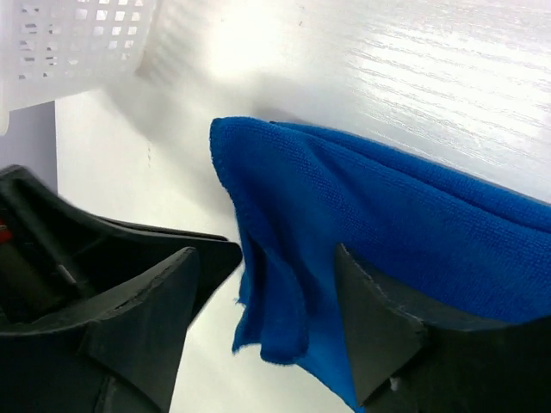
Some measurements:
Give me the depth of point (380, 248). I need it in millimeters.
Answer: Approximately 139 millimeters.
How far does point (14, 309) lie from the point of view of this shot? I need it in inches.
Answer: Point (14, 309) sits about 4.3 inches away.
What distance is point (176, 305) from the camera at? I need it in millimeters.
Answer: I'd estimate 118 millimeters.
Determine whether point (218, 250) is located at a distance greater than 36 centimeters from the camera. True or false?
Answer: false
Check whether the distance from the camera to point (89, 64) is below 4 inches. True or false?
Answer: false
